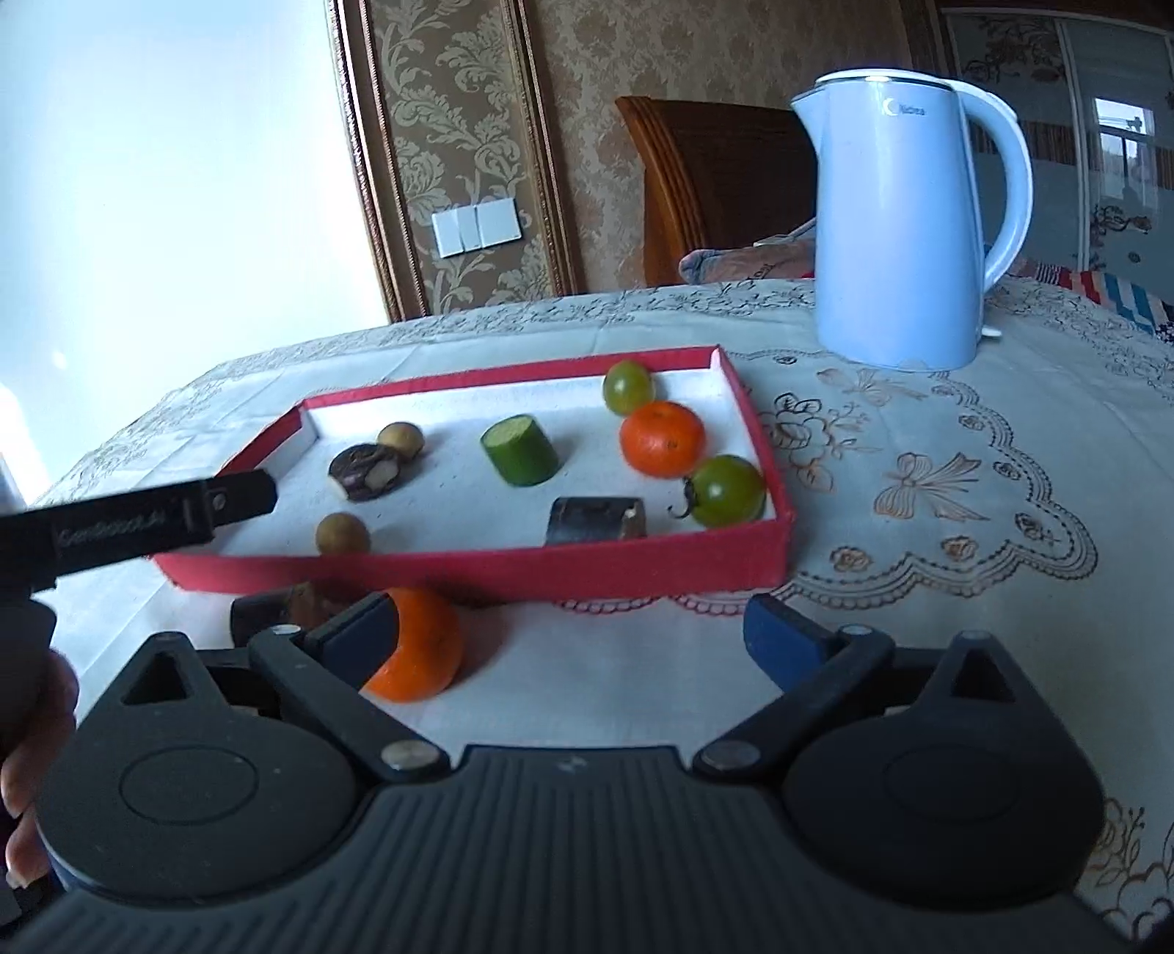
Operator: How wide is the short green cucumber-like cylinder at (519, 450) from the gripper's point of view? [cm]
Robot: 3.3 cm.
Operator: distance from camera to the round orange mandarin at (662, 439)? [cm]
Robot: 26.6 cm.
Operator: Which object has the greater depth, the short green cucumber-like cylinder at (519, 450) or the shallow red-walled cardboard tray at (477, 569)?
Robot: The short green cucumber-like cylinder.
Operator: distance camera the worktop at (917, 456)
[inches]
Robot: 10.1 in.
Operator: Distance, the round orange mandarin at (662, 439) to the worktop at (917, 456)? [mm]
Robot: 145 mm.
